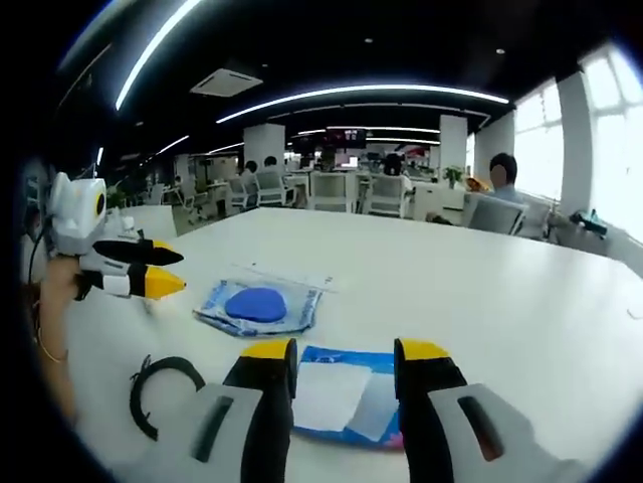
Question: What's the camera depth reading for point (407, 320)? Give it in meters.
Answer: 0.32 m.

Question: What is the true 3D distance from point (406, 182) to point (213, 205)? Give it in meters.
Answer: 3.86 m.

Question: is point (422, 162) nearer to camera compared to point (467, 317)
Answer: No.

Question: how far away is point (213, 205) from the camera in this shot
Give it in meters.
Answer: 4.00 m.

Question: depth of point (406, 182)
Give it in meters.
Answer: 2.68 m.

